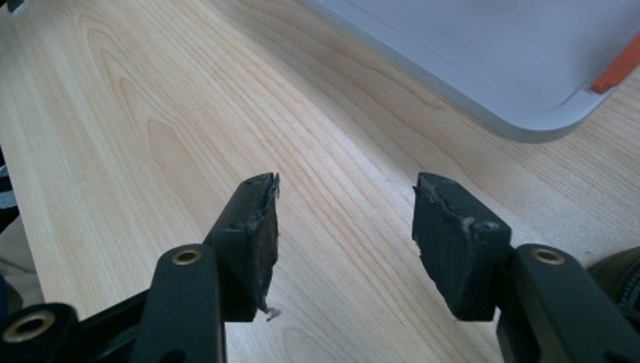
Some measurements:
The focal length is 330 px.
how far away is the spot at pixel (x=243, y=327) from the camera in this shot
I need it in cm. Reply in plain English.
The distance from the camera to the spot at pixel (x=243, y=327) is 16.4cm.
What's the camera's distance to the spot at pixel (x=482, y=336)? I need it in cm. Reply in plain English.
Looking through the camera, the spot at pixel (x=482, y=336) is about 13.0cm away.
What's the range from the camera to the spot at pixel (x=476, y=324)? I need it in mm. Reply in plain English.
The spot at pixel (x=476, y=324) lies at roughly 132mm from the camera.
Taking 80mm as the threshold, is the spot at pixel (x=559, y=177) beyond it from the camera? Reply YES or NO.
YES.
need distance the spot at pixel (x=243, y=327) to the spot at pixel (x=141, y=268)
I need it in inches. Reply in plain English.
In the real scene, the spot at pixel (x=243, y=327) and the spot at pixel (x=141, y=268) are separated by 3.1in, point to point.
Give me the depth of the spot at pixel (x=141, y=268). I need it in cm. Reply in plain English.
Measured from the camera, the spot at pixel (x=141, y=268) is 19.7cm away.
